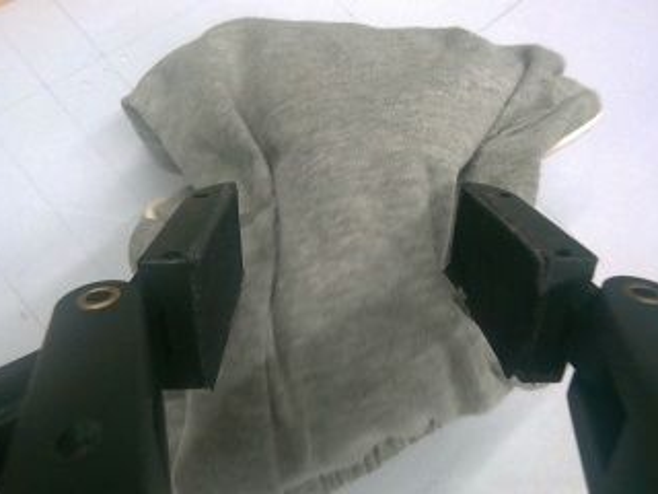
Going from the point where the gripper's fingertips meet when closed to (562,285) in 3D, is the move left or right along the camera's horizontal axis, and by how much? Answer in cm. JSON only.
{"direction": "right", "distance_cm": 3.6}

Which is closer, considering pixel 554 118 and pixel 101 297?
pixel 101 297

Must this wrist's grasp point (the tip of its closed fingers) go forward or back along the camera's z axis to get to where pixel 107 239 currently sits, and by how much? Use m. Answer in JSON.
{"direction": "forward", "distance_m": 0.081}

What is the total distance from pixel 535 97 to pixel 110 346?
0.129 m

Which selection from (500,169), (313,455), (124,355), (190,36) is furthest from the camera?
(190,36)

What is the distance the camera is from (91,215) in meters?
0.190

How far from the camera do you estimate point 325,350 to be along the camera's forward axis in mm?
87

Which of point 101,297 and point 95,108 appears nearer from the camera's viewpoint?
point 101,297

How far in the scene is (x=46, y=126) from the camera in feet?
0.654

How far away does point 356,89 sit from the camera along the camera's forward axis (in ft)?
0.413

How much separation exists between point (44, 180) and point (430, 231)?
17.6 centimetres

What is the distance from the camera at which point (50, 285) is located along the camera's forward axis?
17.9cm

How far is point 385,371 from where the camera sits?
0.090 meters

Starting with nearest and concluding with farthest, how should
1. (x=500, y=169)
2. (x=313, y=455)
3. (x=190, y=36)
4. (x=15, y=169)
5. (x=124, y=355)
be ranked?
1. (x=124, y=355)
2. (x=313, y=455)
3. (x=500, y=169)
4. (x=15, y=169)
5. (x=190, y=36)

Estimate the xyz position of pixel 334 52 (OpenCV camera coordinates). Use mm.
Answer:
(2, -60, 137)

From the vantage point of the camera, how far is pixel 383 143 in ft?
0.335

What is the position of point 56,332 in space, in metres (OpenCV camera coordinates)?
(-0.041, 0.013, 0.066)

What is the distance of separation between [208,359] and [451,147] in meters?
0.073

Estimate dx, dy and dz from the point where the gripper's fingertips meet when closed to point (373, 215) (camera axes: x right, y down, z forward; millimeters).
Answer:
(5, -2, -13)

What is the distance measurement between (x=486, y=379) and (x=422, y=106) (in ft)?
0.220

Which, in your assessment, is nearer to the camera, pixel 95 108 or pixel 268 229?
pixel 268 229

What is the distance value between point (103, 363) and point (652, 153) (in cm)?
29.1

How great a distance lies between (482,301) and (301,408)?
0.141ft

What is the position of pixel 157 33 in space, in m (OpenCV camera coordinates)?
(-0.086, -0.107, 0.223)

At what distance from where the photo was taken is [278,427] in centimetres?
8.8

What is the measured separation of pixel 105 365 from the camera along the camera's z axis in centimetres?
6.0

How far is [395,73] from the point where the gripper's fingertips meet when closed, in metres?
0.054
